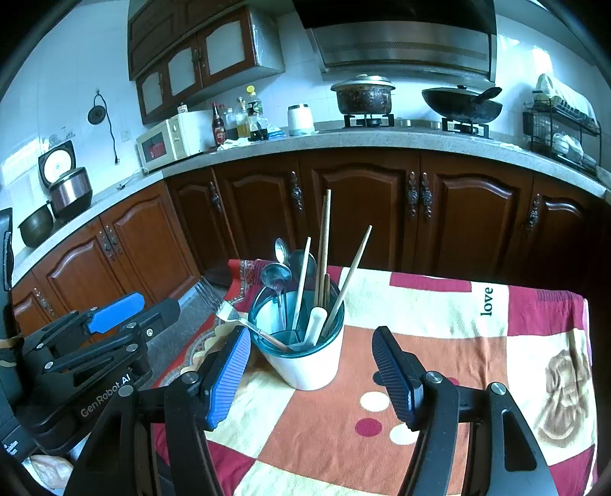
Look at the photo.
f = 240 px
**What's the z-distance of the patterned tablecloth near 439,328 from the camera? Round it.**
roughly 35 centimetres

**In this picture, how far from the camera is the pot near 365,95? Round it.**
roughly 64 centimetres

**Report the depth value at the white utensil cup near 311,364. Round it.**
roughly 26 centimetres

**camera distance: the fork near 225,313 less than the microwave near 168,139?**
yes

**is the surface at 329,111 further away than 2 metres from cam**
no

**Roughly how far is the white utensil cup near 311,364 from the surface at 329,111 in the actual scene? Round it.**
roughly 124 centimetres

